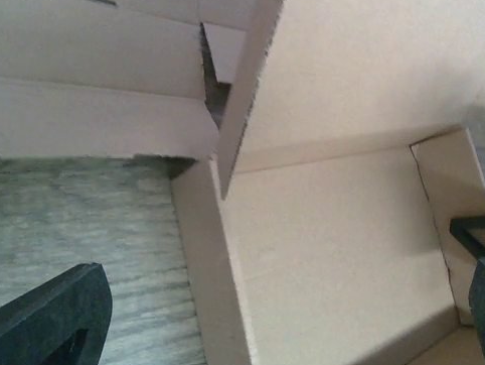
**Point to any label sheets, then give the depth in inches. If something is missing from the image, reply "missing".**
missing

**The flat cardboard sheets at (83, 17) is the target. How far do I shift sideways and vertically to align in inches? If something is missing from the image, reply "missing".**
left 5.1; up 1.5

